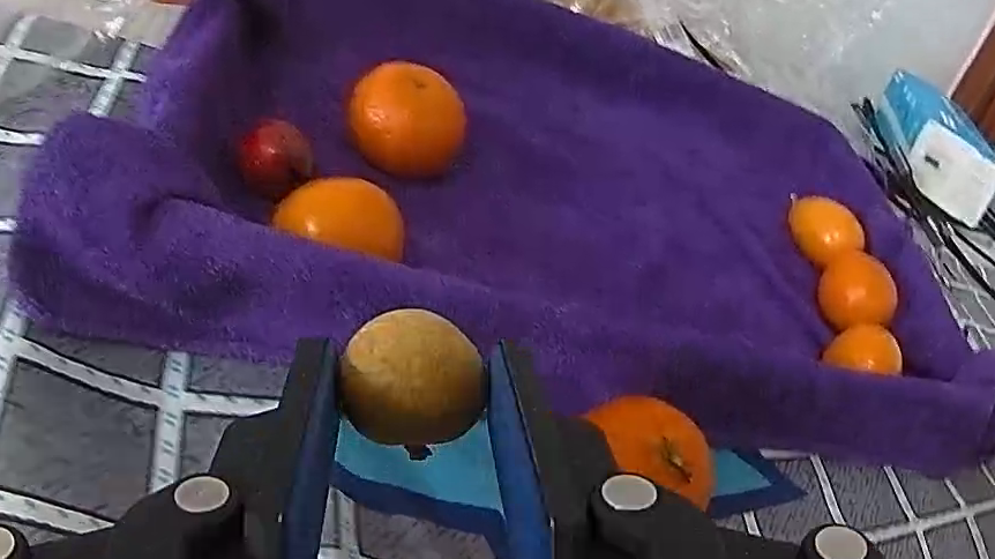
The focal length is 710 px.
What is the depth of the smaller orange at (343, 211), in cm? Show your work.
Real size ≈ 3.2 cm
Opposite edges: (285, 198), (403, 226)
Size in pixels = √((403 - 285)² + (226 - 198)²) = 121 px
Distance = focal length × real size / size in pixels = 710 × 3.2 / 121 = 18.8 cm
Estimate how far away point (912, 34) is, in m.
0.545
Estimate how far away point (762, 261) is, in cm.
27.4
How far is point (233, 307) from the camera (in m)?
0.164
